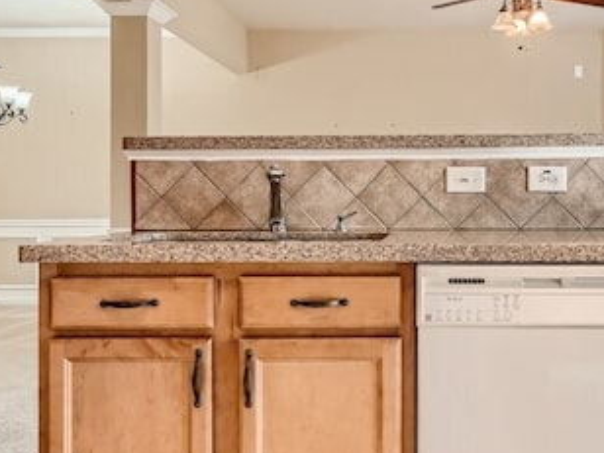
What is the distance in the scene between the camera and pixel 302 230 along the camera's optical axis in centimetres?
238

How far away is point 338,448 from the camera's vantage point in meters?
1.85

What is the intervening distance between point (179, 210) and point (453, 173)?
2.96ft

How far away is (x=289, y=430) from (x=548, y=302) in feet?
2.35

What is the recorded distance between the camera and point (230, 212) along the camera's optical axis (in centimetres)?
244

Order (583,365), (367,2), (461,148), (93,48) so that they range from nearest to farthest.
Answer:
(583,365) < (461,148) < (367,2) < (93,48)

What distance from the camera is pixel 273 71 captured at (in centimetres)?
760

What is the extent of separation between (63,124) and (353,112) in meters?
3.01

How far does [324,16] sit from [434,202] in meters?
5.01

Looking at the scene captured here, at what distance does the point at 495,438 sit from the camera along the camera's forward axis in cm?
179

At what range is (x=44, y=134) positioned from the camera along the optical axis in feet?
26.3

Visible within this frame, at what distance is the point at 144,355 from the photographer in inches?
75.4

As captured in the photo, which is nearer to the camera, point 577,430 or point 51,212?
point 577,430

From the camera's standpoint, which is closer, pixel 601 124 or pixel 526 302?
pixel 526 302

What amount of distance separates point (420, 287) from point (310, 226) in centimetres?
66

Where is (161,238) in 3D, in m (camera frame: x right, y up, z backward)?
(-0.43, -0.03, -2.43)

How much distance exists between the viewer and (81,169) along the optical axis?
26.2ft

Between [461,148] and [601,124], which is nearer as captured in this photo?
[461,148]

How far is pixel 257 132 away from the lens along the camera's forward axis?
7.65 meters

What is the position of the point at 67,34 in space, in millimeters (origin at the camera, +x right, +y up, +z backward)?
(-2377, 1998, -7946)

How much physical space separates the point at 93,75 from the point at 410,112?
10.9 ft

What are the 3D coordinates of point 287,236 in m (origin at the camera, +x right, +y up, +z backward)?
(-0.04, -0.03, -2.33)

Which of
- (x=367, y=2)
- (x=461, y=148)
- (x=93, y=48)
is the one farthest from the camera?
(x=93, y=48)
